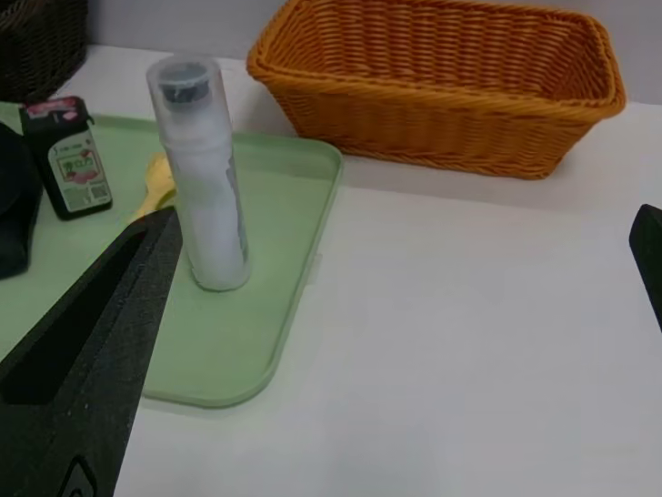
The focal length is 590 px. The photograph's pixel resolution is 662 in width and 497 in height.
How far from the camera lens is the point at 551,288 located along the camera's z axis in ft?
1.320

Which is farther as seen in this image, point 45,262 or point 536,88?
point 536,88

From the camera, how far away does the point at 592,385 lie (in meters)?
0.345

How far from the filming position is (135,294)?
0.097 meters

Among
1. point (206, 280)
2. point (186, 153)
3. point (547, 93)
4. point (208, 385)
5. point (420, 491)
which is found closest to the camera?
point (420, 491)

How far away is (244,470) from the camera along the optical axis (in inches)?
12.18

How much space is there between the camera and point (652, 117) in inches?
22.36

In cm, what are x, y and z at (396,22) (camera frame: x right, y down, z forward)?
(6.5, -22.1, 57.6)

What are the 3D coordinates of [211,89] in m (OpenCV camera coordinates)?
(-0.062, -0.082, 0.307)

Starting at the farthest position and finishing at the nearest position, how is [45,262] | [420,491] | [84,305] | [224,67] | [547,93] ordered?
[224,67], [547,93], [45,262], [420,491], [84,305]

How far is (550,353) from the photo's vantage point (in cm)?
36.2

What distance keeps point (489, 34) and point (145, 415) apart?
1.491ft

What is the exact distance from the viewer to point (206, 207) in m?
0.347

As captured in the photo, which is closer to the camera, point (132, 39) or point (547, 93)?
point (547, 93)

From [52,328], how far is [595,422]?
1.044 ft

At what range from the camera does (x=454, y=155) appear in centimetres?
48.8

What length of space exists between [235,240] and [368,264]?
99 mm

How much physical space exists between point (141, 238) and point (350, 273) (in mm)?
311

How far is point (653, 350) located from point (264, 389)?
9.56 inches

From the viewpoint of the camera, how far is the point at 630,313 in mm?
385

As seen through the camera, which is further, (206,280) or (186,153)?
(206,280)

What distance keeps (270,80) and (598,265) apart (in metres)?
0.278

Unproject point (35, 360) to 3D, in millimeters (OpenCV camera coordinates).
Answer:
(-40, 15, 82)
